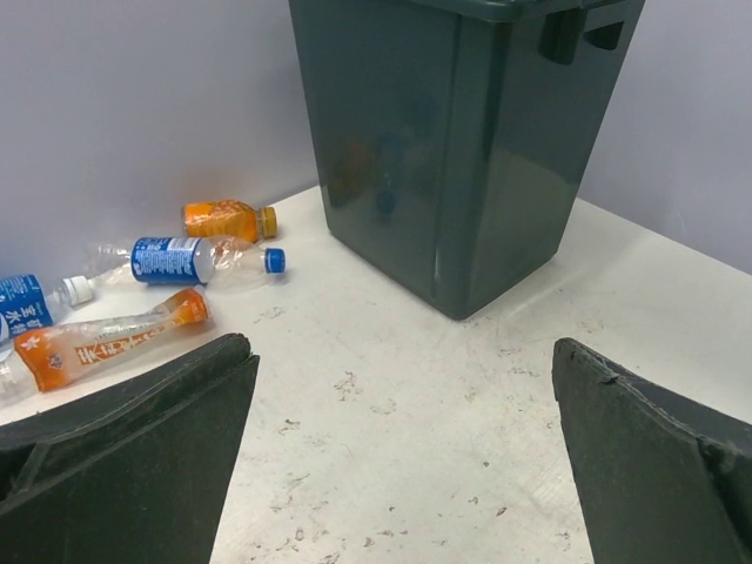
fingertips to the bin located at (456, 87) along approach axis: 304 mm
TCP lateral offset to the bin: 33 mm to the right
